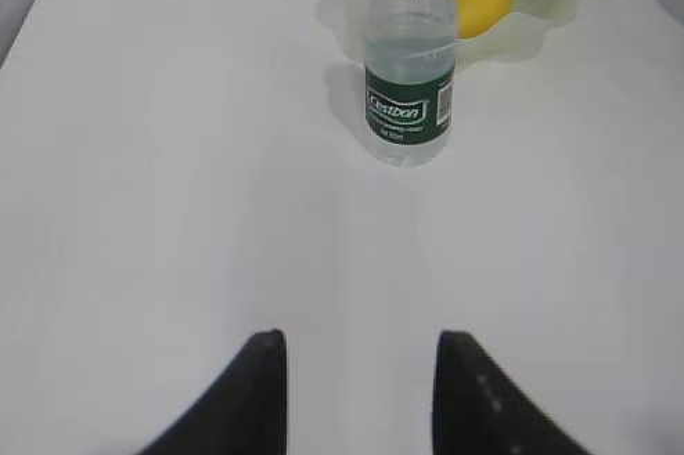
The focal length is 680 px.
Left or right of the claw is the bottle? right
Is the gripper going to be short of the bottle even after moving 5 inches in the direction it points? Write 1 for yes and 0 for no. 1
vertical offset of the bottle from the tool axis in the end effector's frame? up: 0.9 inches
